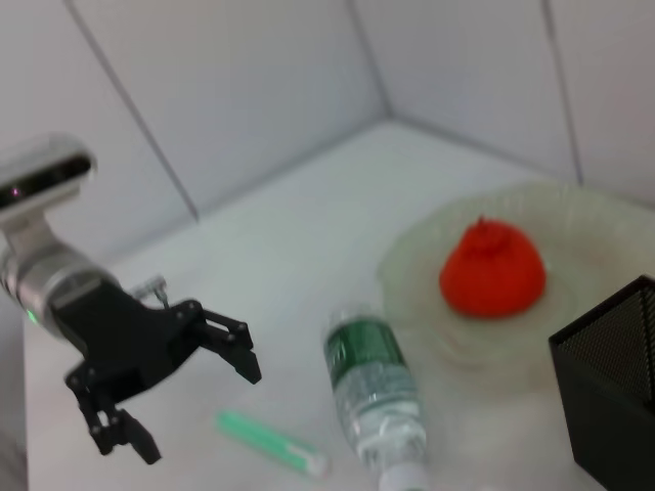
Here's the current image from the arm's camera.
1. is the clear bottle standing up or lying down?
the bottle is lying on its side.
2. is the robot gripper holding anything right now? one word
no
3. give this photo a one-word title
robotics
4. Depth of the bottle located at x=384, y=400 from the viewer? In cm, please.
41.2 centimeters
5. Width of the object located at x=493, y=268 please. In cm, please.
7.8 centimeters
